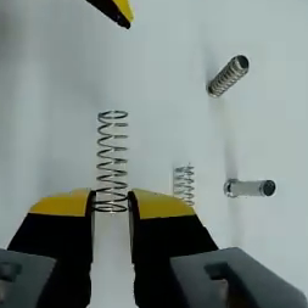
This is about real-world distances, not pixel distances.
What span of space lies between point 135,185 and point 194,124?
0.234ft

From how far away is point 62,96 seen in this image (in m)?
0.206

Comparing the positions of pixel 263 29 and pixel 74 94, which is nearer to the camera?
pixel 74 94

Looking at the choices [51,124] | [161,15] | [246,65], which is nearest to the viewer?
[246,65]

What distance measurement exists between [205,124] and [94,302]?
0.577ft

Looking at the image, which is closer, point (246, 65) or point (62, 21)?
point (246, 65)

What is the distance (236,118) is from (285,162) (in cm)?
6.9

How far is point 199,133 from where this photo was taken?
0.222 m

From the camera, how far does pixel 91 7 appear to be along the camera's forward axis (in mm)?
225

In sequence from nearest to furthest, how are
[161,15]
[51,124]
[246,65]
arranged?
[246,65], [51,124], [161,15]

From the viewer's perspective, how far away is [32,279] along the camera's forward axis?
0.054 metres

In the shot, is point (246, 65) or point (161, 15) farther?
point (161, 15)

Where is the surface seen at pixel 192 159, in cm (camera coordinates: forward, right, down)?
(21.7, 3.3, 0.6)

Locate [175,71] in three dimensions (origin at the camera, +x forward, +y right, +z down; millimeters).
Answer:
(228, 21, -74)

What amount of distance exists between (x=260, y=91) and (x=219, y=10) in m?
0.101

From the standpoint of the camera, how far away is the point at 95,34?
22.1 cm

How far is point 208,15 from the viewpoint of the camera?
0.247 m

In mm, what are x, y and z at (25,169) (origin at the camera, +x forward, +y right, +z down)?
(191, -101, 17)

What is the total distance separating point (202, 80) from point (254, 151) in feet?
0.270

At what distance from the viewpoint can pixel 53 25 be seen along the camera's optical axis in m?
0.215

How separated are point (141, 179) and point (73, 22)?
0.533 feet

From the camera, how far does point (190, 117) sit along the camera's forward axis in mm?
223

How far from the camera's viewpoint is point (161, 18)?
235mm
